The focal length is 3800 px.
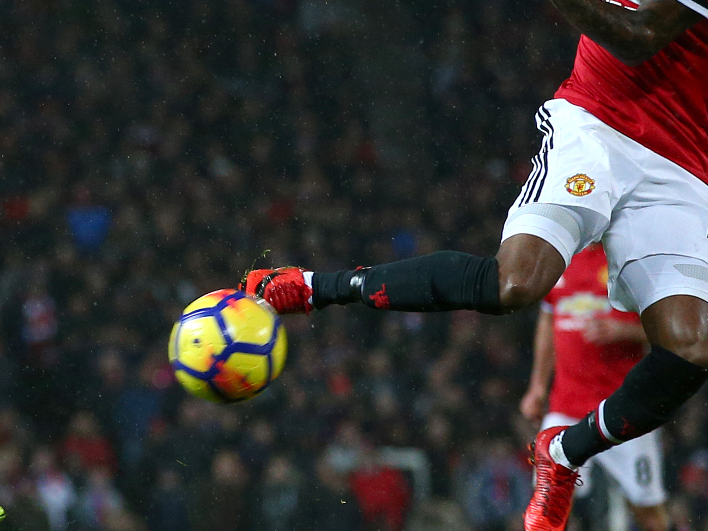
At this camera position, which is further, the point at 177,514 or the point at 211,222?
the point at 211,222

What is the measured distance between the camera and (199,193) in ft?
139

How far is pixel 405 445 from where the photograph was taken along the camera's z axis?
35662 millimetres

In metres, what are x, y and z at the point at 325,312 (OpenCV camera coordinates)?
(-0.30, 0.49, 39.34)

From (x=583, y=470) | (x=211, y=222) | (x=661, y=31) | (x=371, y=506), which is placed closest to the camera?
(x=661, y=31)

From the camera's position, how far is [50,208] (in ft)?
138

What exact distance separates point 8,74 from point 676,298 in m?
34.0

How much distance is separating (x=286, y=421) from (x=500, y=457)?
267cm

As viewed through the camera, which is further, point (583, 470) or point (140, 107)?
point (140, 107)

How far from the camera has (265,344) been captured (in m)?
11.9

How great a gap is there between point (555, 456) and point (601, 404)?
549 mm

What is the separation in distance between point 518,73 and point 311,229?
590 cm

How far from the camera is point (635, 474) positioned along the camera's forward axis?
19.6 meters

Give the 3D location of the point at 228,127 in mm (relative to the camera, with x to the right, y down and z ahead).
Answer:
(-1492, -1632, 45065)

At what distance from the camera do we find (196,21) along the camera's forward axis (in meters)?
48.4

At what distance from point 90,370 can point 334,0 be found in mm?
12846

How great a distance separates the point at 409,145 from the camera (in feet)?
151

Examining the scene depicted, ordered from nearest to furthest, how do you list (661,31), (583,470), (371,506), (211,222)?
(661,31)
(583,470)
(371,506)
(211,222)

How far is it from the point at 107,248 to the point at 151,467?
20.2ft

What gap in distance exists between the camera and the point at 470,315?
38566 millimetres

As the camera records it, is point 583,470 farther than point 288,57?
No

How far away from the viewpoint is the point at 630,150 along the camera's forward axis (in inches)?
499

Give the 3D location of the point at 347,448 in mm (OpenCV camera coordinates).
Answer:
(-60, 1666, 34573)
